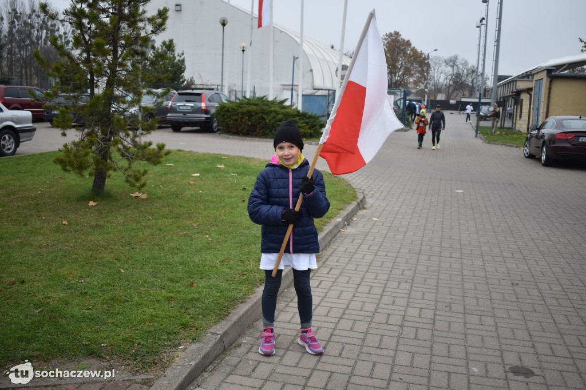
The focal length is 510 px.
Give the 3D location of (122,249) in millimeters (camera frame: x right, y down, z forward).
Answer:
(-1936, 615, 5754)

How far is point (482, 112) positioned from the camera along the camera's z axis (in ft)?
189

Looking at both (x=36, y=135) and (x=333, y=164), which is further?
(x=36, y=135)

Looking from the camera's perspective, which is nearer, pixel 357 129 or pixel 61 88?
pixel 357 129

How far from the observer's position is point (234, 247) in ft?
20.1

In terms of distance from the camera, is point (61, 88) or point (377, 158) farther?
point (377, 158)

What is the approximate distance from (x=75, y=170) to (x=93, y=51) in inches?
65.4

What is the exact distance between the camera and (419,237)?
7660mm

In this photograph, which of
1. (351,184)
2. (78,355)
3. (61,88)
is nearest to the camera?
(78,355)

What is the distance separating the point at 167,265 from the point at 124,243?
898 millimetres

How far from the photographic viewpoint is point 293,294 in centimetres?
528

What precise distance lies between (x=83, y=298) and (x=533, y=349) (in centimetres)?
378

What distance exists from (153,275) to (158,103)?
3343mm

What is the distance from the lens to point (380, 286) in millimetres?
5551

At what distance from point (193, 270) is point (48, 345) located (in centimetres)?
181

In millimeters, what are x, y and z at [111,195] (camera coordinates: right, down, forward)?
(-2956, 5, 8258)

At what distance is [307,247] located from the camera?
3887 millimetres

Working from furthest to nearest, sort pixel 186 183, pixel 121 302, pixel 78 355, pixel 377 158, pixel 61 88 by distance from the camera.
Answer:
pixel 377 158 → pixel 186 183 → pixel 61 88 → pixel 121 302 → pixel 78 355

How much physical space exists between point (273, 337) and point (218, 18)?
155 feet

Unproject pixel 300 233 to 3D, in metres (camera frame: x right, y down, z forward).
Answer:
(0.06, 0.29, 3.88)

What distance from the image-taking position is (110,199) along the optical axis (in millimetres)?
8039

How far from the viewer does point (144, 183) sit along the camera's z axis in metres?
7.63

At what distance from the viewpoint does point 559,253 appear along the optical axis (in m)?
6.84
